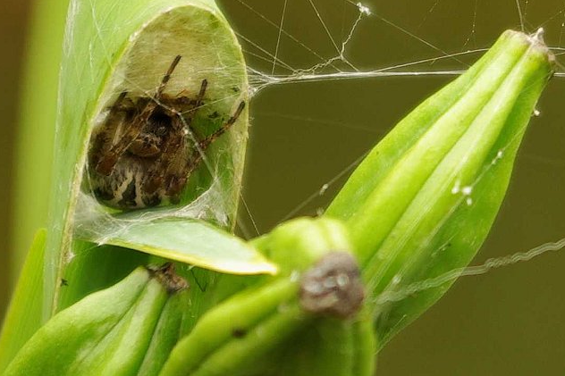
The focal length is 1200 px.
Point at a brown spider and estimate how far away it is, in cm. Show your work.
Pixel: (148, 146)
Edges: (96, 196), (206, 89)
Size in pixels = √((206 − 96)² + (196 − 89)²) = 153 px
Physical size ≈ 1.2 cm
Depth = focal length × physical size ÷ size in pixels = 1200 × 1.2 ÷ 153 = 9.4 cm
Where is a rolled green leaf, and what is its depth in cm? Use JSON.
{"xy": [140, 105], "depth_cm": 9.3}
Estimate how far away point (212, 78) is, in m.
0.086
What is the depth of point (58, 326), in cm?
7.5
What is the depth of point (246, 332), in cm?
6.6
